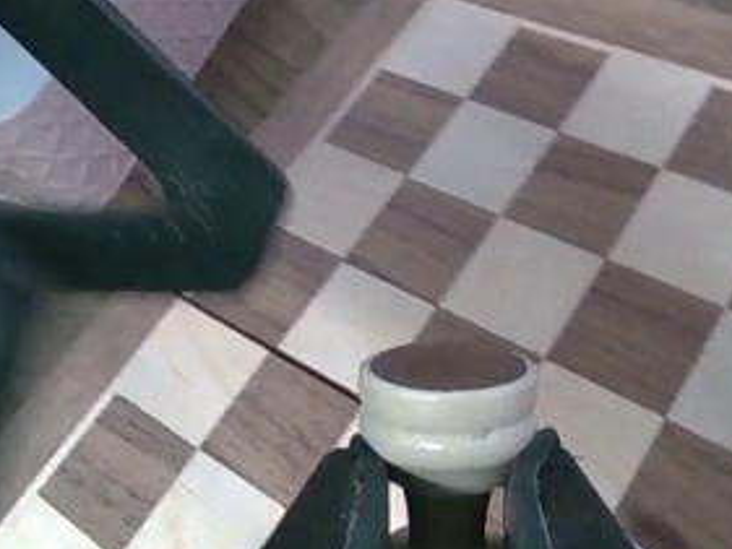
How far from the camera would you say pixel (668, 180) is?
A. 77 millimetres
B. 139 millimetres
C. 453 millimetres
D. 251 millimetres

D.

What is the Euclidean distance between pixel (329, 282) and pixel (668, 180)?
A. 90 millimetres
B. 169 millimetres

A.

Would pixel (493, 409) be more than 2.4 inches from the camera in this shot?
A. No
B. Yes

B.

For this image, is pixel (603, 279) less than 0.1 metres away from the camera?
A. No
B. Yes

A.

